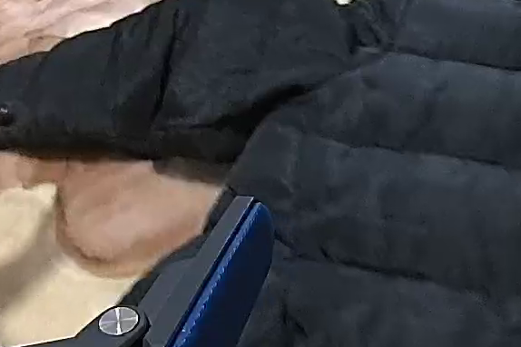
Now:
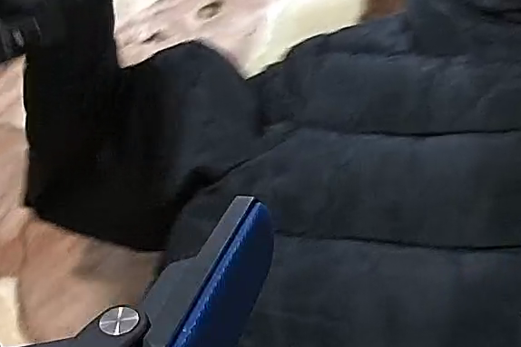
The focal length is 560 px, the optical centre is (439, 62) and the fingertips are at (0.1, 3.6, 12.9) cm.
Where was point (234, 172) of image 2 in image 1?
[325, 85]
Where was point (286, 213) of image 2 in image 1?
[377, 128]
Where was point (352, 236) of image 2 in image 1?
[447, 153]
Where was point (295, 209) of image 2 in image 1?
[387, 125]
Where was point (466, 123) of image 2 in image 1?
out of view
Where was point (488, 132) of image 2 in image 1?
out of view
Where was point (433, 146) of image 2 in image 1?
out of view
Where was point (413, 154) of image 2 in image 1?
[509, 84]
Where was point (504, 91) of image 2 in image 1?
out of view
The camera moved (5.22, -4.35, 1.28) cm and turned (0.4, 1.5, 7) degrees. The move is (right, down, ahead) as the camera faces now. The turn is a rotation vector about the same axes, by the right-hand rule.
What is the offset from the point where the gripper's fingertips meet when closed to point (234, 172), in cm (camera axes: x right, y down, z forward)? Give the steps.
Match in image 1: (325, 85)
Lens distortion: too large to triangulate
Estimated depth ≈ 33.7 cm
Right of the camera ≈ -13.2 cm
Down from the camera ≈ 7.1 cm
Offset = (right, down, depth) − fingertips = (-13.2, 7.1, 33.7) − (0.1, 3.6, 12.9) = (-13.3, 3.5, 20.8) cm
Between the fingers? no
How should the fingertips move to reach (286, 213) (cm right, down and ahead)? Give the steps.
Match in image 1: (377, 128)
Lens distortion: too large to triangulate
Estimated depth ≈ 31.3 cm
Right of the camera ≈ -9.1 cm
Down from the camera ≈ 8.9 cm
Offset = (right, down, depth) − fingertips = (-9.1, 8.9, 31.3) − (0.1, 3.6, 12.9) = (-9.2, 5.3, 18.4) cm
Between the fingers? no
